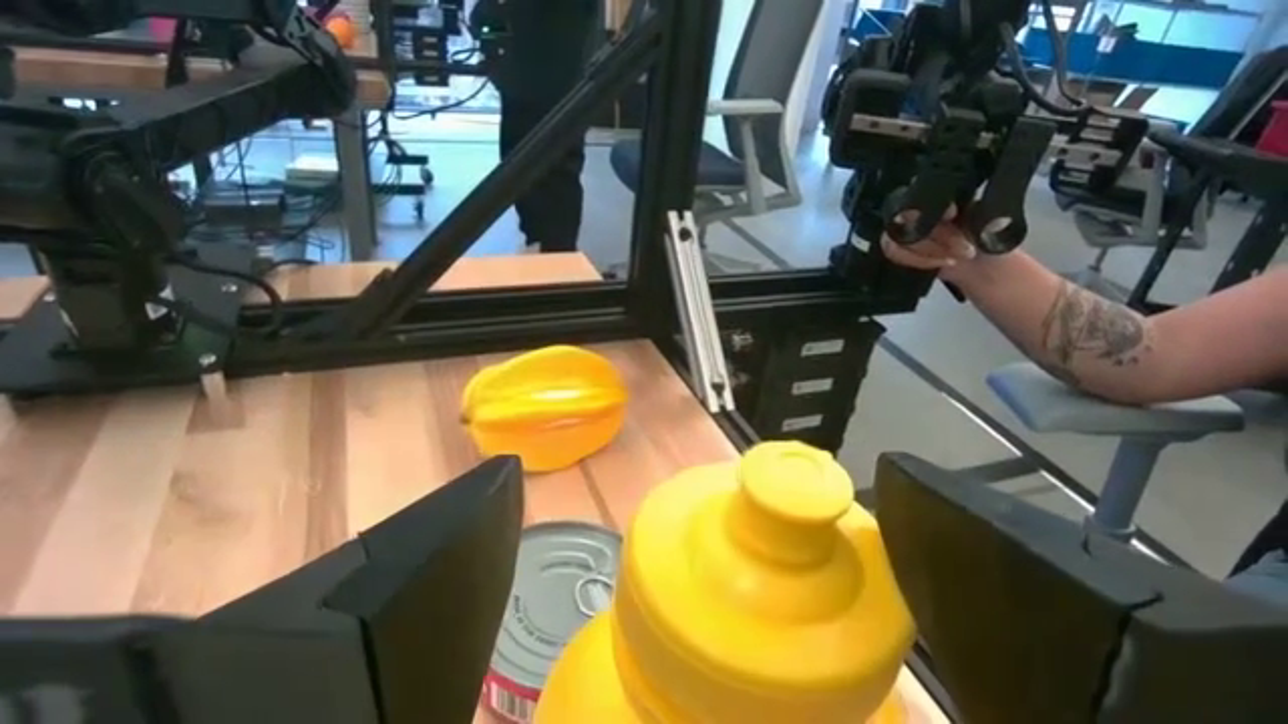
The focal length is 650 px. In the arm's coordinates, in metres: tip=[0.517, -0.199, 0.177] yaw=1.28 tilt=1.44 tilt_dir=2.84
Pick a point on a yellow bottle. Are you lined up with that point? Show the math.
Yellow bottle: at (749, 600)
Spot straight below the gripper: (707, 486)
Gap right in the image: about 0.004 m
Gap up in the image: about -0.022 m
Image right, in the arm's axes = (cos(yaw), sin(yaw)) = (cos(1.28), sin(1.28)) = (0.287, 0.958)
Image up, in the arm's axes = (-sin(yaw), cos(yaw)) = (-0.958, 0.287)
Move = gap right * image right + gap up * image up = 0.004 * (0.287, 0.958) + (-0.022) * (-0.958, 0.287) = (0.022, -0.002) m
New position = tip + move = (0.517, -0.199) + (0.022, -0.002) = (0.539, -0.201) m
Distance to move = sqrt(0.022^2 + (-0.002)^2) = 0.022 m
Lined up (within 0.02 m)? 0.022 >= 0.02, so no
